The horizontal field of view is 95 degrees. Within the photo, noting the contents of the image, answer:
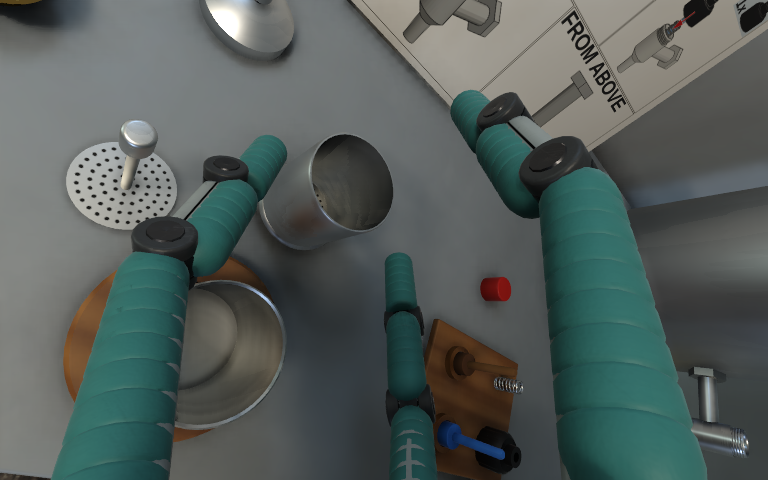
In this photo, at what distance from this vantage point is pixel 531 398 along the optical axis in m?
0.418

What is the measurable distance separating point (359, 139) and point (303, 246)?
0.084 meters

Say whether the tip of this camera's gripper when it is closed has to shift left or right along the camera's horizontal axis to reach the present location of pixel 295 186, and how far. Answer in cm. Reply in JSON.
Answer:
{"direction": "left", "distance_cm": 4.6}

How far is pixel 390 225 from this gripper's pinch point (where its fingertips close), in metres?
0.150

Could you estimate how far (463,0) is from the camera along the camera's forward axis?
0.317 meters

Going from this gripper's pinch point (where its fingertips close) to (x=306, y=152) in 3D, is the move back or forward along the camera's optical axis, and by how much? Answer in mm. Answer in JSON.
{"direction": "forward", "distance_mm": 30}

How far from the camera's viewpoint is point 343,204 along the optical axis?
0.259 metres

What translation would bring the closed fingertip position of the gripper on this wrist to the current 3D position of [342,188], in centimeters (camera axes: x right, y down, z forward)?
(-2.8, -1.4, 9.0)

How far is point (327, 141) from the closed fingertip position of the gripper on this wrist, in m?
0.058

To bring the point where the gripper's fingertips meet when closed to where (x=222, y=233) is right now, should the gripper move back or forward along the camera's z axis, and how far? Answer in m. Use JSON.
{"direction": "back", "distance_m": 0.064}

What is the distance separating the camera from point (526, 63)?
0.357m

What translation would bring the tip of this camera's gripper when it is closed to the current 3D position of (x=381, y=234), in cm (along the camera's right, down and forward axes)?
(0.0, 1.8, 14.1)

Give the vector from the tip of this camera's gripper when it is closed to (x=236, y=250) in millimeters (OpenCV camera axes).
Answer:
(-93, 30, 63)

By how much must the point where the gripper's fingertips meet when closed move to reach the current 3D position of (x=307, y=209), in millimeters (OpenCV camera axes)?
(-39, 6, 25)

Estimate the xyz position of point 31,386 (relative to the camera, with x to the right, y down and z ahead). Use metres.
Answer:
(-0.163, 0.068, 0.163)

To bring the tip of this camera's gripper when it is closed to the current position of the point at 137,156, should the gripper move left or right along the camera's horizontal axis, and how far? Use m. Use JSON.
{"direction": "left", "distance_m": 0.095}

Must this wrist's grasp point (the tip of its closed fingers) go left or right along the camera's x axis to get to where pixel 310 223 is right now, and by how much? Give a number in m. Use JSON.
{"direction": "left", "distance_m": 0.039}

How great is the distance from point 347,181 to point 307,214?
63 mm

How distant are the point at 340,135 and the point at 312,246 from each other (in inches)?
3.32

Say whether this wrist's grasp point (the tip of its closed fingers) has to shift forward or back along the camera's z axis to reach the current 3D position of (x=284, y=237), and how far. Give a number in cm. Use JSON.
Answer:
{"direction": "forward", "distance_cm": 6.6}
